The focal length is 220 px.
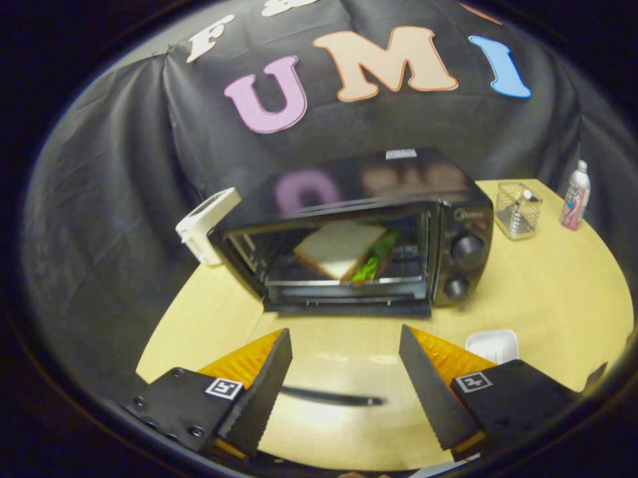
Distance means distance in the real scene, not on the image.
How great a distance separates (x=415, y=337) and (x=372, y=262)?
17.8cm

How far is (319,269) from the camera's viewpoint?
0.29 m

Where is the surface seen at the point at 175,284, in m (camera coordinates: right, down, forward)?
(-0.626, 0.210, 0.769)

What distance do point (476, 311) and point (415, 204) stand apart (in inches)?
8.81

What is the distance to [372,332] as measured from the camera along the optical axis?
0.916 feet

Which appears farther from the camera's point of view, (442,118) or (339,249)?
(442,118)

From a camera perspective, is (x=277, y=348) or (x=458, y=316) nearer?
(x=277, y=348)

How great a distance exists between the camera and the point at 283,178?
363 mm

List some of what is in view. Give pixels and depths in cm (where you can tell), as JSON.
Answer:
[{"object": "toaster oven", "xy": [448, 220], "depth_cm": 17.2}, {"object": "sandwich", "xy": [341, 249], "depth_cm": 29.3}, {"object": "bare desk", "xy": [553, 293]}]

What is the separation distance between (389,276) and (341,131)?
54.1 centimetres

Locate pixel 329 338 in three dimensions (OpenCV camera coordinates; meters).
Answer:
(0.012, 0.170, 0.292)

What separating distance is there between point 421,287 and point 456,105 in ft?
2.01

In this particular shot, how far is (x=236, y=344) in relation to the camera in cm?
32.4

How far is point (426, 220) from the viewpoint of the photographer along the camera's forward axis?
19.1cm

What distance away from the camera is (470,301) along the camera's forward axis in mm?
260

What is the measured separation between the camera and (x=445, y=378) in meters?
0.06

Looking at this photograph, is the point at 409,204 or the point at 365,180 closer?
the point at 409,204

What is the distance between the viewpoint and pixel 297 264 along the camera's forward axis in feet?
1.15
